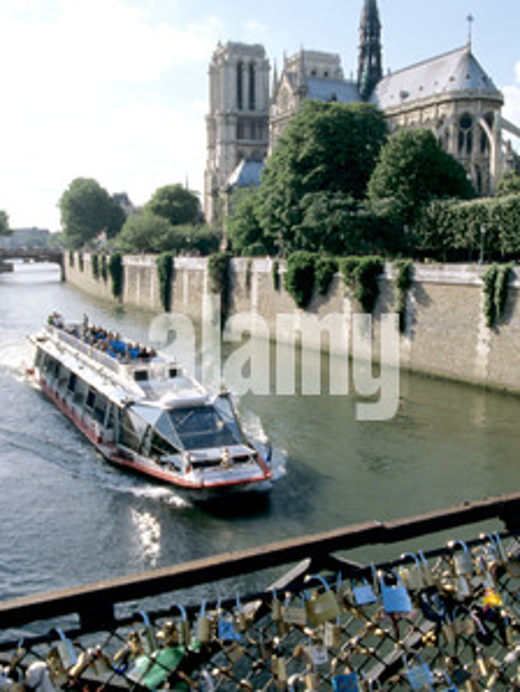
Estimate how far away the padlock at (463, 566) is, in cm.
288.5
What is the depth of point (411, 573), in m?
2.73
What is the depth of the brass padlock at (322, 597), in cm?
249.2
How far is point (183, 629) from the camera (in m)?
2.43
